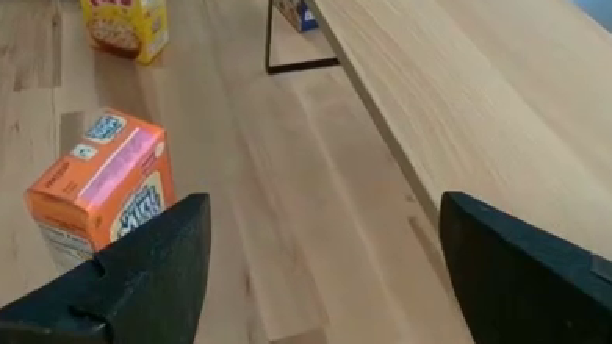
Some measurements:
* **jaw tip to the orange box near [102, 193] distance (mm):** 185
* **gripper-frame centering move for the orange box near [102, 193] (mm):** left 104; down 69
